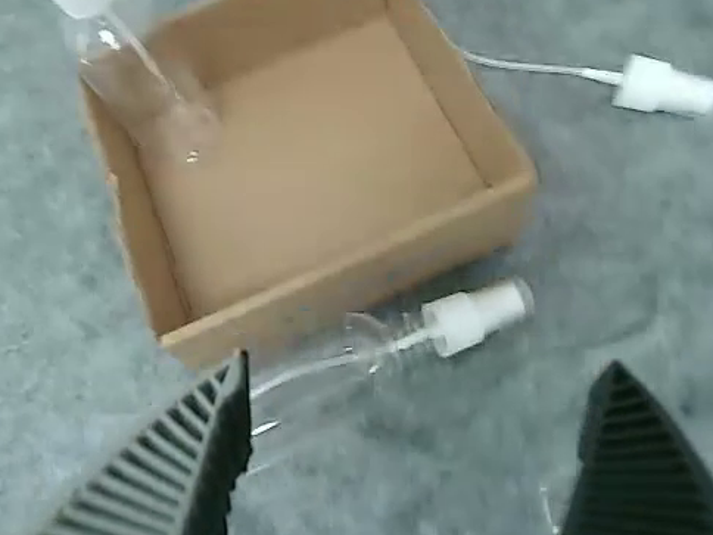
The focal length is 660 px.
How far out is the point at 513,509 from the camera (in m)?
0.262

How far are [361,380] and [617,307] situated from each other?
0.112 m

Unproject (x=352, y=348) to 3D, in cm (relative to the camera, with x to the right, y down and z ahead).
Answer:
(-0.2, 3.5, 28.7)

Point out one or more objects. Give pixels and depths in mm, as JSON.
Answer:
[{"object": "capped bottle", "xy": [392, 344], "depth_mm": 283}]

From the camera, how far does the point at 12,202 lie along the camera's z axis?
13.62 inches

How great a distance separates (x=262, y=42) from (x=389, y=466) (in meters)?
0.216

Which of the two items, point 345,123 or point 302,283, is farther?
point 345,123

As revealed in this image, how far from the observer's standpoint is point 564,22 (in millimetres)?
343

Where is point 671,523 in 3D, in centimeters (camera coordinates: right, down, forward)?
(3.9, 3.2, 8.5)

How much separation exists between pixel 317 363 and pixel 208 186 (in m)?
0.110

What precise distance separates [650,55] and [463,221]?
153mm

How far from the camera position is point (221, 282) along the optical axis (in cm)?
31.1

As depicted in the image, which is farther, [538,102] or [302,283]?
[538,102]

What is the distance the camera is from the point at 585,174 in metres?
0.311

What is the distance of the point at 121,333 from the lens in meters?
0.309

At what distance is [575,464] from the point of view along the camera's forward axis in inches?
10.45

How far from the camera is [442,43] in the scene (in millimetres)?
293
